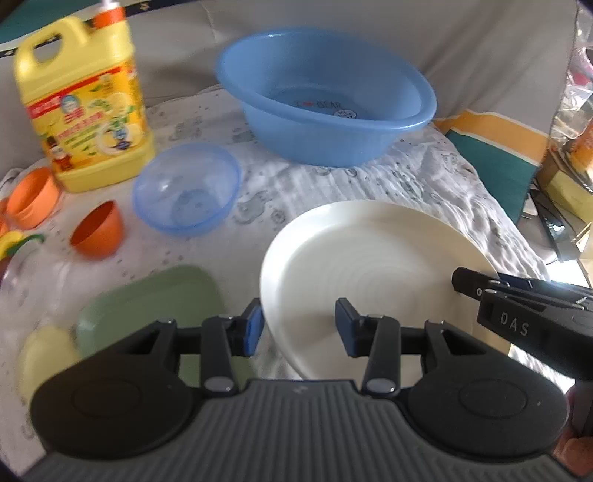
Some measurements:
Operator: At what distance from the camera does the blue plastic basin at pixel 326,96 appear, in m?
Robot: I'd estimate 0.409 m.
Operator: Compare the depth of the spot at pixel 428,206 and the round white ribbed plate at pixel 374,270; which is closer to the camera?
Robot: It's the round white ribbed plate at pixel 374,270.
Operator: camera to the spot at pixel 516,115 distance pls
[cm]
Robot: Close to 32.0 cm.
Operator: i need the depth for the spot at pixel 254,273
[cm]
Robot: Depth: 23.9 cm.
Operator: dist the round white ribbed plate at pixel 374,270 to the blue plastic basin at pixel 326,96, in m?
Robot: Around 0.338 m, point to point.
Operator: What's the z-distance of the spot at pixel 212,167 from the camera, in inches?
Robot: About 11.9 in.
